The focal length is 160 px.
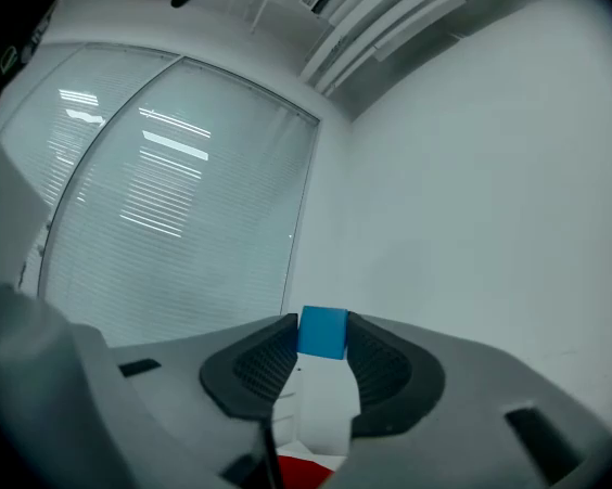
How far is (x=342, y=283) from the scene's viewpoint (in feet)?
2.725

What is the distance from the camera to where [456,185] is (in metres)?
0.430

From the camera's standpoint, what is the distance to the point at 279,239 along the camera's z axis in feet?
2.474

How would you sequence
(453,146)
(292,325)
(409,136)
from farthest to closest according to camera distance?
(409,136), (453,146), (292,325)

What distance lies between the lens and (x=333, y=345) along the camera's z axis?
0.099 m

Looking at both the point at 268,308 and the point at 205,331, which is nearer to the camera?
the point at 205,331

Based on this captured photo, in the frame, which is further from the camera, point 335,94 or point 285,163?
point 335,94

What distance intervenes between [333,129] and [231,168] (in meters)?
0.852

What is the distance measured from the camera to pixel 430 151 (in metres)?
0.540

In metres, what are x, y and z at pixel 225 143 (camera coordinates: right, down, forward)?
(-0.407, -0.491, 0.688)

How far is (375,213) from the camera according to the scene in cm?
75.5

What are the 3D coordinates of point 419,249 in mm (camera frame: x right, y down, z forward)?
(417, 23, 522)

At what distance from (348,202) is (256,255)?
2.065 feet

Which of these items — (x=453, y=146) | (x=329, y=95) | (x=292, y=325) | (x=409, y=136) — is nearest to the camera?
(x=292, y=325)

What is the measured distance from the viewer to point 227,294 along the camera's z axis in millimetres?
607

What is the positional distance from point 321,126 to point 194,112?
0.817m

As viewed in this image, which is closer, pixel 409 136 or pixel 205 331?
pixel 205 331

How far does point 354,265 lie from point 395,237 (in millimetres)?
250

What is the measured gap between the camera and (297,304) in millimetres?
718

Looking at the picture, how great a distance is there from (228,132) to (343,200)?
0.757 metres

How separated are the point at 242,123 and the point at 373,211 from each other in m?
0.864

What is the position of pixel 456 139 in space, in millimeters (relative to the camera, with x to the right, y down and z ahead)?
(606, -429, 432)

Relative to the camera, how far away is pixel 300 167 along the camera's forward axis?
89.1cm
